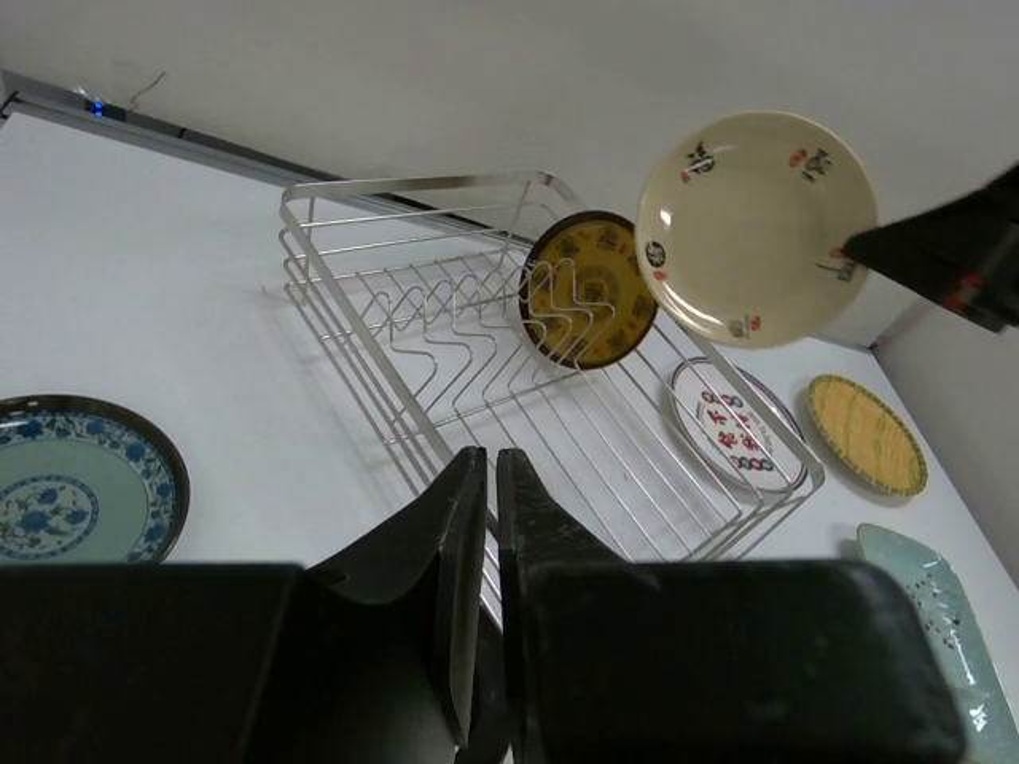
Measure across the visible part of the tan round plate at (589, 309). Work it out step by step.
True size: about 14.7 cm
Opposite edges: (561, 220), (605, 365)
Apparent size = sqrt((605 - 561)^2 + (365 - 220)^2) = 152 px
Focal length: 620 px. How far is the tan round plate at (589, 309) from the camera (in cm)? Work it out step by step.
Distance from the camera = focal length * true size / apparent size = 620 * 14.7 / 152 = 60.0 cm
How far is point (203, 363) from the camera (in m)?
0.471
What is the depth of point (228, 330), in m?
0.499
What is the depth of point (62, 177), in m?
0.527
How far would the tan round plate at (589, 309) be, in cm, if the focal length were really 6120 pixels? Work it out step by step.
Distance from the camera = focal length * true size / apparent size = 6120 * 14.7 / 152 = 591.9 cm
